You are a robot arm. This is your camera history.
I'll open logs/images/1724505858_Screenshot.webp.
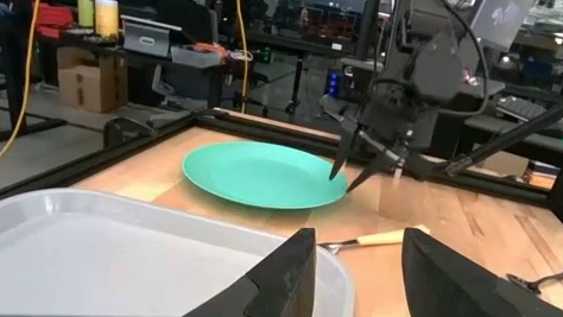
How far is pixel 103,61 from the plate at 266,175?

330.4 centimetres

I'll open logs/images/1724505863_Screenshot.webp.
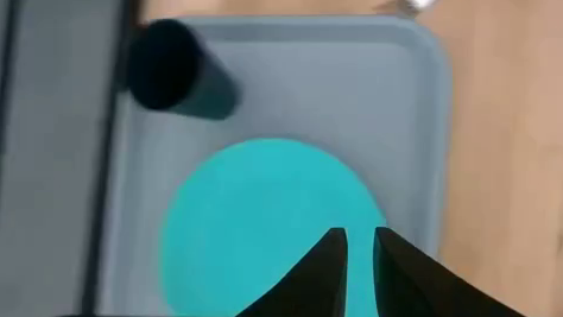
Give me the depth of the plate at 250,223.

41.9 centimetres

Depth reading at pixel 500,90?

36.8 centimetres

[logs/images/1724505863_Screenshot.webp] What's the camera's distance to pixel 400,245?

8.9 centimetres

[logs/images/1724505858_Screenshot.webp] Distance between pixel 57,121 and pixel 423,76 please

336.8 centimetres

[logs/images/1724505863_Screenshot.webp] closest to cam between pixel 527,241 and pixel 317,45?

pixel 527,241

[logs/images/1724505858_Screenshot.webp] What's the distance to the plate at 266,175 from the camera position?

65.3 centimetres

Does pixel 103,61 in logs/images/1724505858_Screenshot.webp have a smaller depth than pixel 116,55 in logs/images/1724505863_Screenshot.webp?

no

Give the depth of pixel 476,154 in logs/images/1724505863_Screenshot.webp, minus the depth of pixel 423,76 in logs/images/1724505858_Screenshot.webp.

-9.5 centimetres

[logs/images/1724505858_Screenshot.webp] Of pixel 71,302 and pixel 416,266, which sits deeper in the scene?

pixel 71,302

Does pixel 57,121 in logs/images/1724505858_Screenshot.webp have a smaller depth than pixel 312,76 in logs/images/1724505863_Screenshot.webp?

no

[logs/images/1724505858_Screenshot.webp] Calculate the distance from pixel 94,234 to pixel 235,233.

14.7 centimetres

